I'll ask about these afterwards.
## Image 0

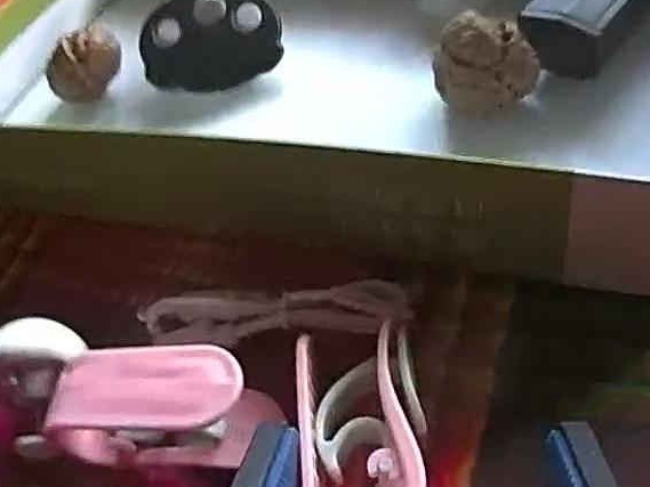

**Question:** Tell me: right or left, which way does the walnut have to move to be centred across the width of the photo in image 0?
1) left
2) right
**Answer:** 1

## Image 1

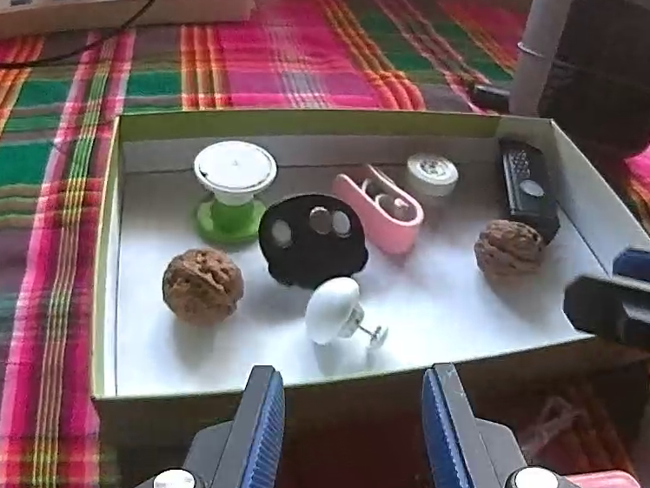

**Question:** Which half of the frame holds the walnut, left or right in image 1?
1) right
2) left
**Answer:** 2

